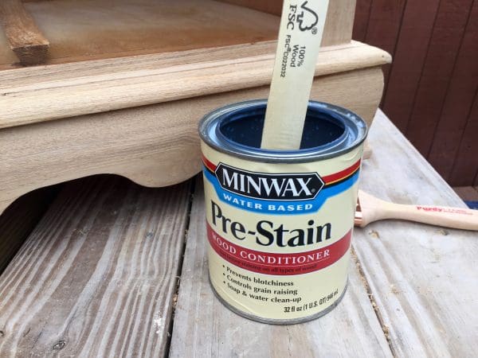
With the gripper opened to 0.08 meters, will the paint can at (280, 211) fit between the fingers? No.
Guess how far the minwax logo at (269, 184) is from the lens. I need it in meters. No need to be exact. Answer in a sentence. The camera sees the minwax logo at (269, 184) at a depth of 0.41 meters.
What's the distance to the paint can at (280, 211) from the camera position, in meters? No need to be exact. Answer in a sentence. Seen from the camera, the paint can at (280, 211) lies at a depth of 0.42 meters.
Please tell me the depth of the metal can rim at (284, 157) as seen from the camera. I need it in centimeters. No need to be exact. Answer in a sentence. The metal can rim at (284, 157) appears at a camera distance of 41 centimeters.
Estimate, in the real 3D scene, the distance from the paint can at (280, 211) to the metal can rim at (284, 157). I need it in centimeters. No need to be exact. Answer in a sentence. The 3D distance between the paint can at (280, 211) and the metal can rim at (284, 157) comes to 4 centimeters.
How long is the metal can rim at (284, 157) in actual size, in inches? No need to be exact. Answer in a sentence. Taking its longest dimension, the metal can rim at (284, 157) measures about 4 inches.
